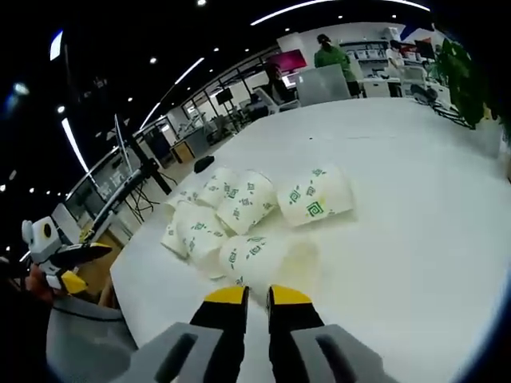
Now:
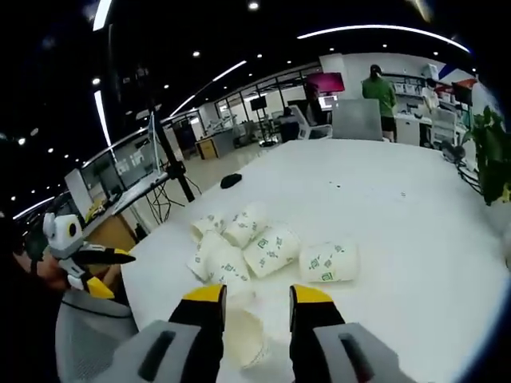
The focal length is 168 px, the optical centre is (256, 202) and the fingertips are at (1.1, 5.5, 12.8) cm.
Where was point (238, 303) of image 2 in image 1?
[213, 259]
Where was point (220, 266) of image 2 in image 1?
[190, 227]
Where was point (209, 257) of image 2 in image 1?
[179, 223]
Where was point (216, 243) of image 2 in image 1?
[187, 210]
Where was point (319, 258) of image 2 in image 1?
[298, 188]
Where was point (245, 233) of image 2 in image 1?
[217, 195]
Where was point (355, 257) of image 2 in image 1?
[342, 180]
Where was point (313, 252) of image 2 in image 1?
[290, 185]
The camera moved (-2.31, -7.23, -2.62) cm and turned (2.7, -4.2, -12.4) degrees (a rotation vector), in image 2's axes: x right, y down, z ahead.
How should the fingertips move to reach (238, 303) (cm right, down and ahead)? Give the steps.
In image 1: (213, 259)
Lens distortion: too large to triangulate
Depth ≈ 22.0 cm
Right of the camera ≈ -2.8 cm
Down from the camera ≈ 15.3 cm
Offset = (right, down, depth) - fingertips = (-2.8, 15.3, 22.0) - (1.1, 5.5, 12.8) = (-3.9, 9.8, 9.2) cm
Between the fingers? no
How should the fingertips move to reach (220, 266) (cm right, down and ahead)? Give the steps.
In image 1: (190, 227)
Lens distortion: too large to triangulate
Depth ≈ 23.8 cm
Right of the camera ≈ -5.5 cm
Down from the camera ≈ 9.6 cm
Offset = (right, down, depth) - fingertips = (-5.5, 9.6, 23.8) - (1.1, 5.5, 12.8) = (-6.6, 4.1, 11.0) cm
Between the fingers? no
